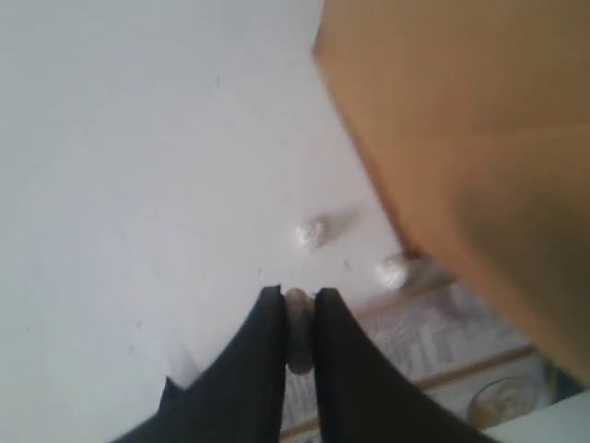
> How much distance separates the camera from the point at (x=419, y=382)?
26.3cm.
> How far away does the point at (x=557, y=373) sit from the point where this was shot?
Around 26.7cm.
> What depth would a depth sensor at the camera report for the point at (x=185, y=283)?
About 29.1cm from the camera.
> Which object, the point at (x=318, y=364) or the point at (x=98, y=183), has more distance to the camera?
The point at (x=98, y=183) is the farther one.
> Estimate the camera's range to the point at (x=322, y=111).
I'd say 29.3cm.
> If I drew a straight line from the point at (x=185, y=283) to the point at (x=318, y=364), how long would it be?
Looks like 22.4cm.
